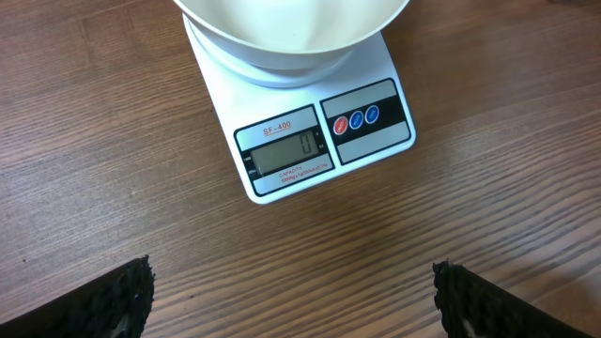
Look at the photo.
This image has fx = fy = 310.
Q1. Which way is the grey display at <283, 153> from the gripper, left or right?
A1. left

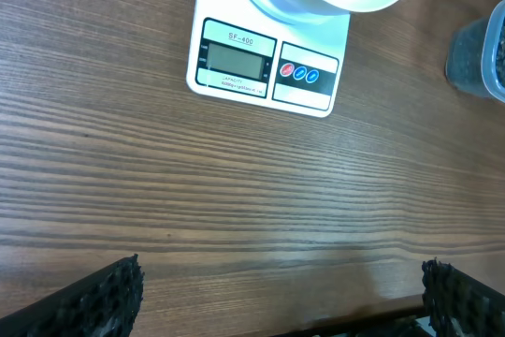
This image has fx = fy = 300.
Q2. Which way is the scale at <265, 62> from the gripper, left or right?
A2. left

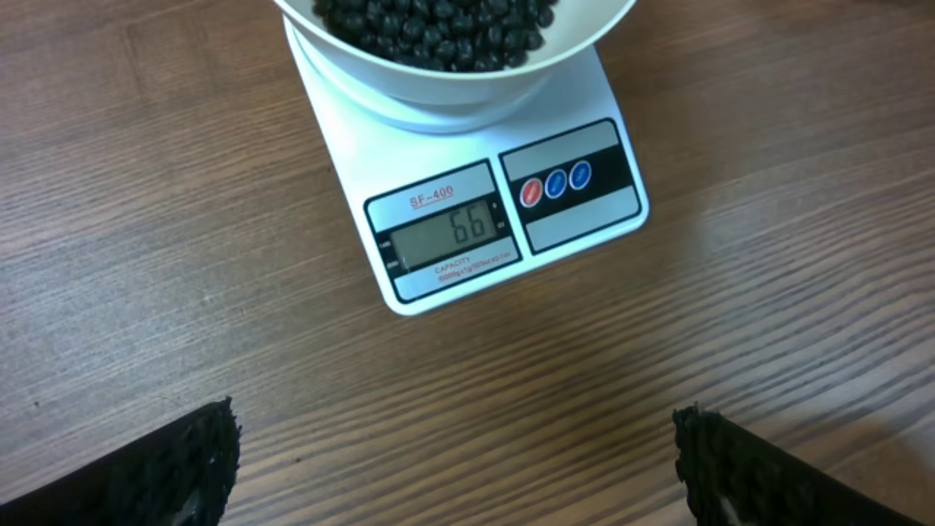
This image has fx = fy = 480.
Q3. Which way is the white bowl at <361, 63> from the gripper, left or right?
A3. left

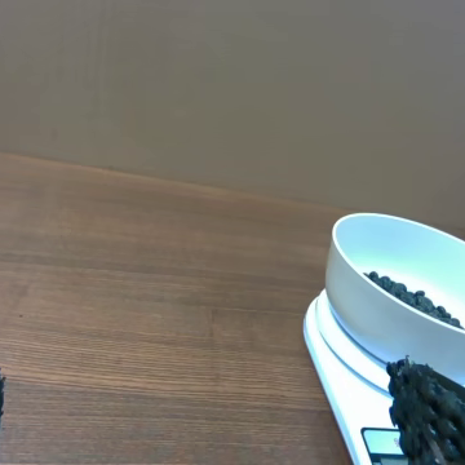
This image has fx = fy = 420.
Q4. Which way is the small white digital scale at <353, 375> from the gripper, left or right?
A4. right

